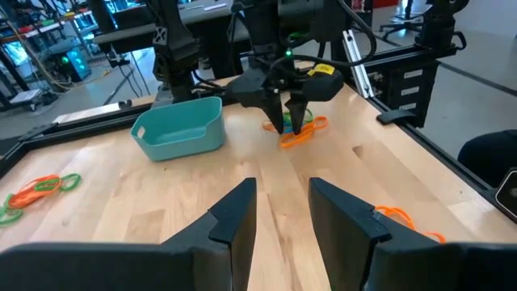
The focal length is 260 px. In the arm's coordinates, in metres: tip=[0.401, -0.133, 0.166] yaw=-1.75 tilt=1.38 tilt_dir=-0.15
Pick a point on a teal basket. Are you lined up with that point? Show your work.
Teal basket: at (178, 130)
Going straight down, the gripper lands: below the image
Offset right in the image ≈ -0.193 m
Offset up in the image ≈ 0.370 m
Image right, in the arm's axes = (cos(yaw), sin(yaw)) = (cos(-1.75), sin(-1.75)) = (-0.178, -0.984)
Image up, in the arm's axes = (-sin(yaw), cos(yaw)) = (0.984, -0.178)
Move = offset right × image right + offset up × image up = -0.193 × (-0.178, -0.984) + 0.370 × (0.984, -0.178) = (0.398, 0.124) m
New position = tip + move = (0.401, -0.133) + (0.398, 0.124) = (0.799, -0.009) m
Distance to move = √(0.398² + 0.124²) = 0.417 m
Lined up (within 0.02 m)? 0.417 ≥ 0.02, so no
